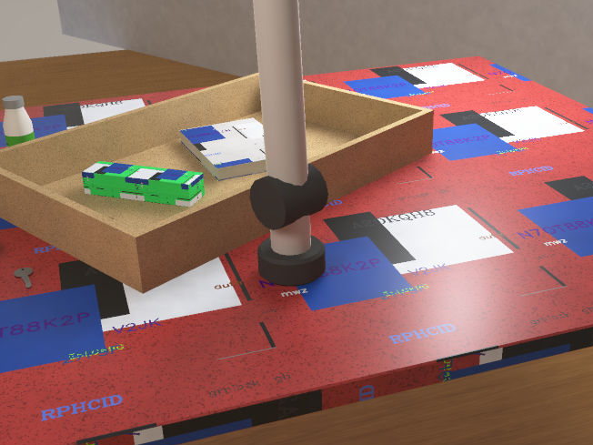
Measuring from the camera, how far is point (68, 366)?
0.847 meters

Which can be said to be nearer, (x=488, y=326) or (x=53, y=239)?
(x=488, y=326)

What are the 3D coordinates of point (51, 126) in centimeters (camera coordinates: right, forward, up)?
(-46.5, 155.5, 18.3)

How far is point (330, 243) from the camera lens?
1.075 m

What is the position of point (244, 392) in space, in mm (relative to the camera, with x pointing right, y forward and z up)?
(-51, 795, -166)

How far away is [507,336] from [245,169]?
56.1 centimetres

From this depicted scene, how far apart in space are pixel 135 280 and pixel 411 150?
54.1 centimetres

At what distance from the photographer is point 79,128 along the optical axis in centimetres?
130.1

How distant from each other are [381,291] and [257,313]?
150 millimetres

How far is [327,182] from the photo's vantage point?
117.6 centimetres

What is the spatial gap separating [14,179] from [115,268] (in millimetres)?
231

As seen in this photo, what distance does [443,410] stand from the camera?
2.014 metres

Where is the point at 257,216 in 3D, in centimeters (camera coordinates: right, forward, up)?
(-4.6, 96.7, 0.8)

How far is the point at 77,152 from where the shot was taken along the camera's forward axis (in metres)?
1.311

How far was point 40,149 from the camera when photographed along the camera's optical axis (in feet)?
4.136

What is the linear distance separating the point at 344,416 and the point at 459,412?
0.286m

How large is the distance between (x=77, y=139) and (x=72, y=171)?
0.052m

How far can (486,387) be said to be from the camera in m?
2.091

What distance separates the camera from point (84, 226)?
1019 millimetres
